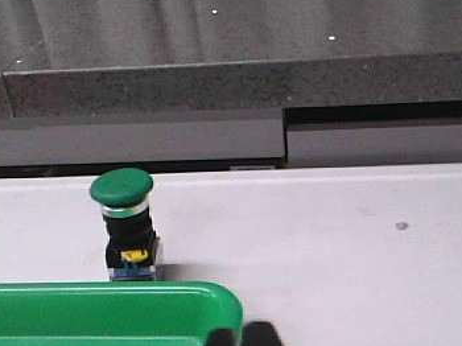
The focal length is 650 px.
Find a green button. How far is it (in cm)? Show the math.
Position in the image: (123, 186)
Opposite edges: (91, 187), (152, 187)
Span in pixels = 152 - 91 = 61 px
Real span ~ 3.6 cm
Depth = focal length * real span / span in pixels = 650 * 3.6 / 61 = 38.4 cm
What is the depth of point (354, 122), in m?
0.544
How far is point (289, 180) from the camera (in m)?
0.537
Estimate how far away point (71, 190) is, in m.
0.556
